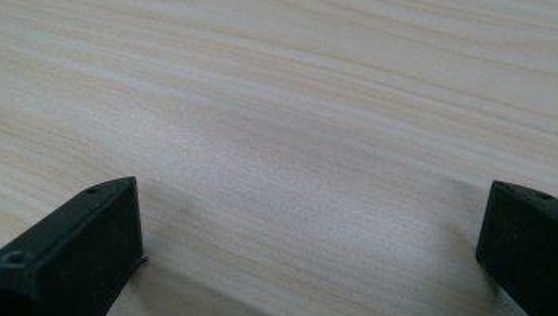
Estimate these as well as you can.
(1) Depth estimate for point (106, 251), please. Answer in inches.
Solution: 2.7 in.
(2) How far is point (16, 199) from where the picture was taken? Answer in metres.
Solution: 0.106 m.
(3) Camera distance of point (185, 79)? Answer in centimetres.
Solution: 12.7 cm.
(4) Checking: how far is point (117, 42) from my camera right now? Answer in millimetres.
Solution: 135 mm.
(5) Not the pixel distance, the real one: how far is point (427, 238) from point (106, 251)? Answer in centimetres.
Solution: 8.5 cm.
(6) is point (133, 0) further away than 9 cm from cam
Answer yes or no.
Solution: Yes.
